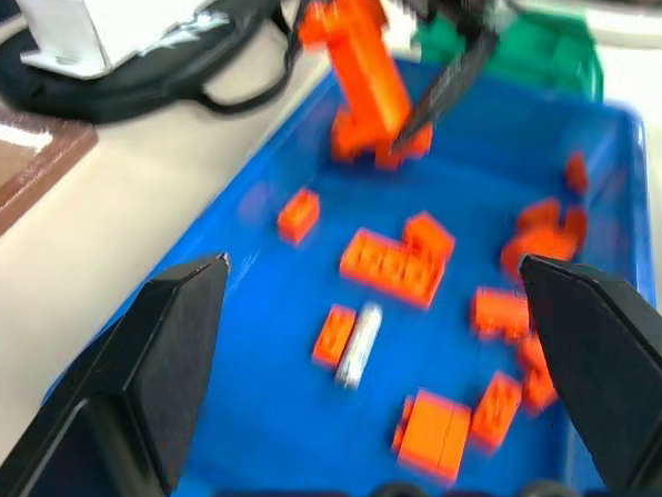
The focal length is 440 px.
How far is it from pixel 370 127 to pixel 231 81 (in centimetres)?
20.6

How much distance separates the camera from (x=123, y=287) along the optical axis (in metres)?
0.260

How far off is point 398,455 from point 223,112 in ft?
0.986

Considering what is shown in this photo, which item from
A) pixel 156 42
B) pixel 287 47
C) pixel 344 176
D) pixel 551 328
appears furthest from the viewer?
pixel 287 47

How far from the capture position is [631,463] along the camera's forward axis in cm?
6.3

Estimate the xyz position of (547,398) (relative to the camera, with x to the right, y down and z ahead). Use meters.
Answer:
(0.106, 0.073, 0.211)

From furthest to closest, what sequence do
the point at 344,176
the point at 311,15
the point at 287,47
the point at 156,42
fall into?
the point at 287,47
the point at 156,42
the point at 344,176
the point at 311,15

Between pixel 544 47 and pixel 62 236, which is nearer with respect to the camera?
pixel 62 236

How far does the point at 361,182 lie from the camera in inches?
12.71

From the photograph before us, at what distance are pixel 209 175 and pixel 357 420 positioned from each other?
206 mm

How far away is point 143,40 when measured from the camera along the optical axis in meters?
0.397

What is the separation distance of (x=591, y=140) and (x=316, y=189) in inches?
8.37

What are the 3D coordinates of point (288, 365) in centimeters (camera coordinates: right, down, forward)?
(-2.2, 6.2, 23.3)

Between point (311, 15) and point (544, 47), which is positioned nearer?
point (311, 15)

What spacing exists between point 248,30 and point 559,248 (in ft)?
1.202

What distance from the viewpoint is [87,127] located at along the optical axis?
1.132 ft

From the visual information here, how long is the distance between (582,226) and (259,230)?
21.2 cm

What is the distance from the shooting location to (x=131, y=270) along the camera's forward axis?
0.268 m

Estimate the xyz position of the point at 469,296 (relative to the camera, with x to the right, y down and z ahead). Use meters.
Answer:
(0.083, 0.029, 0.262)

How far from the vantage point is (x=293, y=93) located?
0.411 m

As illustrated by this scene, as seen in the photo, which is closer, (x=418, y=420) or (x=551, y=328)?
(x=551, y=328)

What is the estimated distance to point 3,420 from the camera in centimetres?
20.8

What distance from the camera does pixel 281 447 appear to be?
0.206 m
